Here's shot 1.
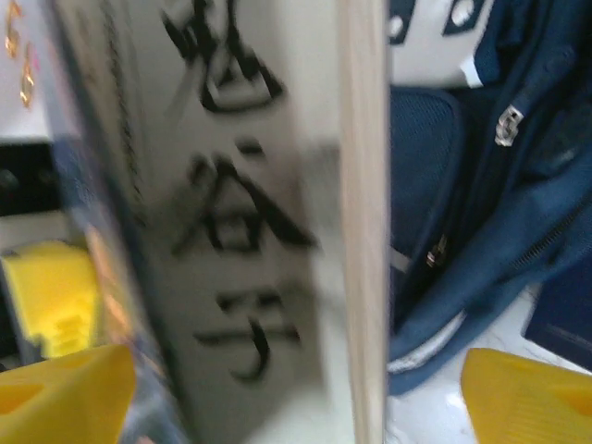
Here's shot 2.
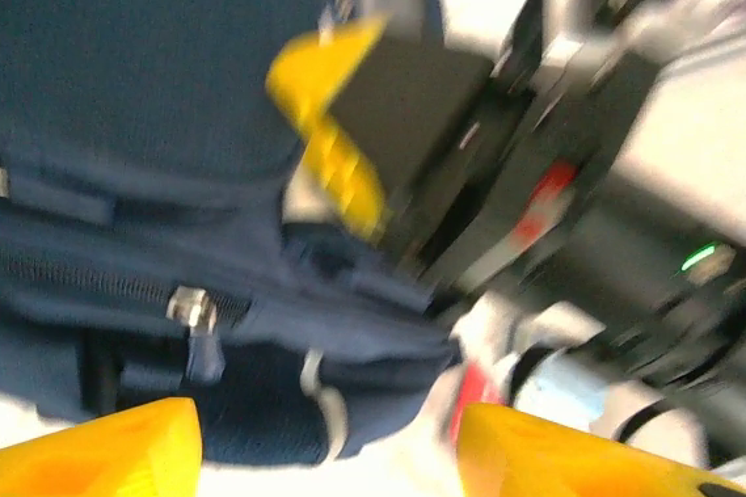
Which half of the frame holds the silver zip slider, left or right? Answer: Left
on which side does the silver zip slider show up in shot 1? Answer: Right
